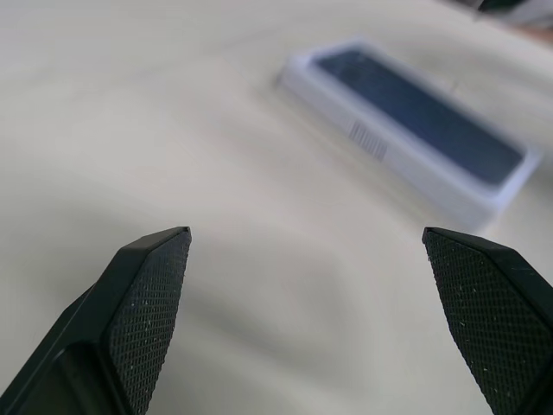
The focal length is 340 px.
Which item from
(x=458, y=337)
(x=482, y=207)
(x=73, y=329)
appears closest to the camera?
(x=73, y=329)

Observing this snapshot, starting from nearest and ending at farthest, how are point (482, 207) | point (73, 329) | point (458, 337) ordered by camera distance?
point (73, 329)
point (458, 337)
point (482, 207)

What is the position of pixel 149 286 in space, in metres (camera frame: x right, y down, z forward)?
(-0.027, 0.017, 0.072)

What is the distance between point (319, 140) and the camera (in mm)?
246

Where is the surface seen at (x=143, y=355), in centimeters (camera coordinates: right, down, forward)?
(-2.7, 2.9, 6.7)

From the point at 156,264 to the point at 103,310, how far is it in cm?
1.8

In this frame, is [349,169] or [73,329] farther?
[349,169]

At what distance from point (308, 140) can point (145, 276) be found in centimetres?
19.2

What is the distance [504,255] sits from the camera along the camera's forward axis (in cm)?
7.3

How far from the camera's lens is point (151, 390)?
7.1cm

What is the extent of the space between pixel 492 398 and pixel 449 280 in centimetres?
2.8

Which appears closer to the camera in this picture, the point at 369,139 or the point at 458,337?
the point at 458,337

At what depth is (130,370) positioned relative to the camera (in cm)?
6.2

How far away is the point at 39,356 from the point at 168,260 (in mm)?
34

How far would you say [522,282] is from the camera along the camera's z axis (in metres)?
0.066

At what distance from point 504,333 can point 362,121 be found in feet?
0.647

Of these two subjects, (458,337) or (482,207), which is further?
(482,207)

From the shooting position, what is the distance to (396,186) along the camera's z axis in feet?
0.754

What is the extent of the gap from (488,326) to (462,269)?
0.050 feet

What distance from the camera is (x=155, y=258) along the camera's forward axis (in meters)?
0.076

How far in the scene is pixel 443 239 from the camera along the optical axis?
92 mm

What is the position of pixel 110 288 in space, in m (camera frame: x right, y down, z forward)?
(-0.031, 0.015, 0.064)

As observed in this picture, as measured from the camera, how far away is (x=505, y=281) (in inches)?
2.64
